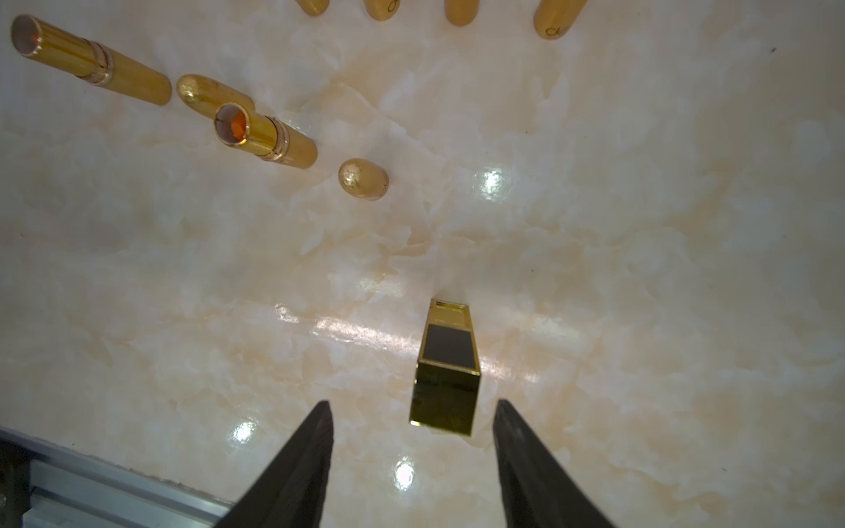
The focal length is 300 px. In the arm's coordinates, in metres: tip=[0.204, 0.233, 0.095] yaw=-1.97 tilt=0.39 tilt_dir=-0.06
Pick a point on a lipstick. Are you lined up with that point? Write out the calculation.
Lipstick: at (444, 371)
Spot straight below the gripper: (418, 403)
Error right in the image ~ 0.009 m
Error up in the image ~ 0.012 m
Image right, in the arm's axes = (cos(yaw), sin(yaw)) = (cos(-1.97), sin(-1.97)) = (-0.389, -0.921)
Image up, in the arm's axes = (-sin(yaw), cos(yaw)) = (0.921, -0.389)
Move = error right * image right + error up * image up = 0.009 * (-0.389, -0.921) + 0.012 * (0.921, -0.389) = (0.008, -0.013) m
Goal = tip + move = (0.204, 0.233) + (0.008, -0.013) = (0.212, 0.220) m
Distance to move = sqrt(0.008**2 + (-0.013)**2) = 0.015 m
Lined up (within 0.02 m)? 0.015 < 0.02, so yes
